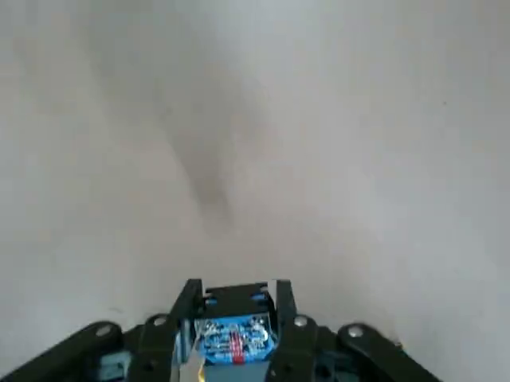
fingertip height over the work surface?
157mm.
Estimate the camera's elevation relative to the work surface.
296mm.
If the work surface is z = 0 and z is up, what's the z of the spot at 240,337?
178mm.
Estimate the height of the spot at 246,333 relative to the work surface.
177mm.
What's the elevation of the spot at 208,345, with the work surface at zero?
179mm.
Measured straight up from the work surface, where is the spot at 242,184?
0mm.
